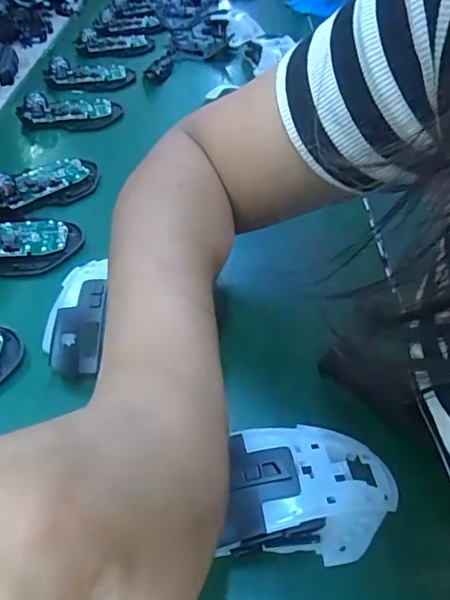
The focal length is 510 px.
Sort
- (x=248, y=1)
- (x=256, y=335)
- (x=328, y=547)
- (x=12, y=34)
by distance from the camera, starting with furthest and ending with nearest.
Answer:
(x=248, y=1)
(x=12, y=34)
(x=256, y=335)
(x=328, y=547)

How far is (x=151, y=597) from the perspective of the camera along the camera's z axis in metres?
0.123

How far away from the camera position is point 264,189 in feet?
1.028

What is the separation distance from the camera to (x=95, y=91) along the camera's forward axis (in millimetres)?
642

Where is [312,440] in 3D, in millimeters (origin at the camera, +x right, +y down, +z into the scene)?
(45, 73, 261)

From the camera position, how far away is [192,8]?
0.874 metres

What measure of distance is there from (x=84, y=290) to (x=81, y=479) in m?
0.228

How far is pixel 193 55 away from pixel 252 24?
11.1 centimetres

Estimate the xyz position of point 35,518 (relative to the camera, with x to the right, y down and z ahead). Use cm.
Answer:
(-4.1, 4.8, 10.6)

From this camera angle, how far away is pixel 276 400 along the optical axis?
33.9cm

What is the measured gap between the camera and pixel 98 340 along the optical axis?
0.309 m

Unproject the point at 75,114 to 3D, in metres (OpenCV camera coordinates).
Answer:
(-0.173, -0.214, 0.587)

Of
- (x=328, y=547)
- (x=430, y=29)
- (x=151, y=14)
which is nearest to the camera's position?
(x=430, y=29)

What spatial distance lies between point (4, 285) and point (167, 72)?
435 mm

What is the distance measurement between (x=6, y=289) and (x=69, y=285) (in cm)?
7.4

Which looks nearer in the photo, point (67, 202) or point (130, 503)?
point (130, 503)

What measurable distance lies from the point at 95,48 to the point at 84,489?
762 mm

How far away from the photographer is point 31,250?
1.319 ft

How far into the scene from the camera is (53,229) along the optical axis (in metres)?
0.421

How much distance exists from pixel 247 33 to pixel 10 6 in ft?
1.350

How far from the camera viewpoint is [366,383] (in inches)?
12.18

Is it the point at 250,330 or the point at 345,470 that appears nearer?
the point at 345,470

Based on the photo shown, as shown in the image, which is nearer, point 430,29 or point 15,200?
point 430,29
